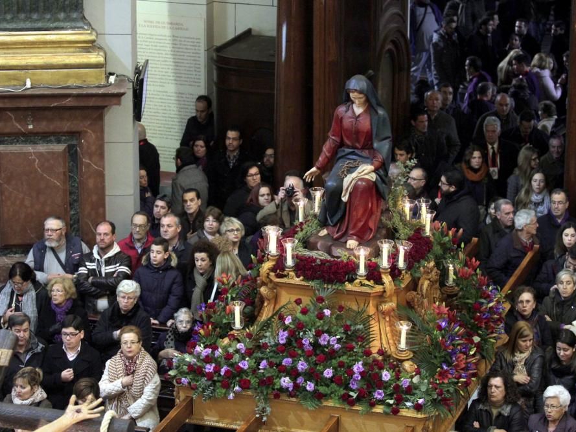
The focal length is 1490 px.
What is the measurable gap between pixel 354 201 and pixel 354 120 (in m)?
0.64

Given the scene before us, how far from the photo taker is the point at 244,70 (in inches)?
700

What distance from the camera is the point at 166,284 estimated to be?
43.2ft

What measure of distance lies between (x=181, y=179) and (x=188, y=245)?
201cm

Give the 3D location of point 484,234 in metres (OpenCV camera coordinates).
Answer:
(1.91, 0.18, 14.46)

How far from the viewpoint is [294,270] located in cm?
1180

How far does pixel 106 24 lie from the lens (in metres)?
14.5

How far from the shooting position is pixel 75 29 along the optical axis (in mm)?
14257

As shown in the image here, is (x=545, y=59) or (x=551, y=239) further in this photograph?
(x=545, y=59)

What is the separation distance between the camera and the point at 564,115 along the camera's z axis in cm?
1916

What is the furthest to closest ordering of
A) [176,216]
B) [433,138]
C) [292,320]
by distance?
[433,138], [176,216], [292,320]

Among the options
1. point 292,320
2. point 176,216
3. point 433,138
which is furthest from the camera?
point 433,138

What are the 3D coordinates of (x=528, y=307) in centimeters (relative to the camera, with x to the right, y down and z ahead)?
(201, 76, 1249)

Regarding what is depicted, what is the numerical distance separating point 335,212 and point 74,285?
2687 millimetres

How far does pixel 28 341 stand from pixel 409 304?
3.16m

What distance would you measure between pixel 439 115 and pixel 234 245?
450 centimetres

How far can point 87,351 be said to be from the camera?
12.3m

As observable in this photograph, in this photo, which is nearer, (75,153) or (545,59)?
(75,153)

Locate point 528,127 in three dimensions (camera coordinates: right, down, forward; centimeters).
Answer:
(269, -99, 1669)

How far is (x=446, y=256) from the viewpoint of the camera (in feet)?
42.5

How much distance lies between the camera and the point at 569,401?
11407mm

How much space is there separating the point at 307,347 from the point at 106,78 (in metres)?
4.30

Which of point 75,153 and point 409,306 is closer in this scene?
point 409,306
